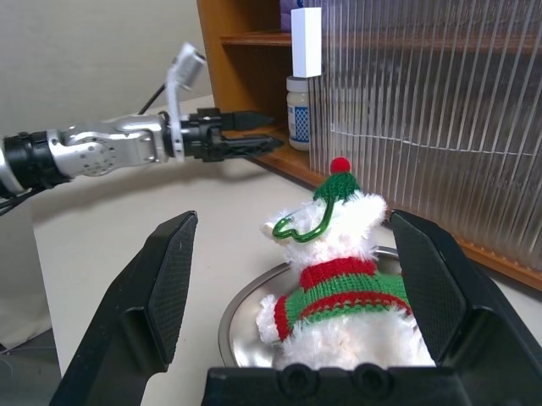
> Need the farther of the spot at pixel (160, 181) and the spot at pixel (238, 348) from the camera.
spot at pixel (160, 181)
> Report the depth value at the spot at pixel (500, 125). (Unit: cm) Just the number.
22.2
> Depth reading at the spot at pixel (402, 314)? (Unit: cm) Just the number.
16.8
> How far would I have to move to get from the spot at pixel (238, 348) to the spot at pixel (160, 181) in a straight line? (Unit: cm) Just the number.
30.4
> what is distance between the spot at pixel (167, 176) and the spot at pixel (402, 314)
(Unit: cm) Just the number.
37.1
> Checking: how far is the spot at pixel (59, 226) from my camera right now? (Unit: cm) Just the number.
37.5
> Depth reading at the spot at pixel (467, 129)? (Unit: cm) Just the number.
23.9
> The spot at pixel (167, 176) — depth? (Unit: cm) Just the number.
46.2
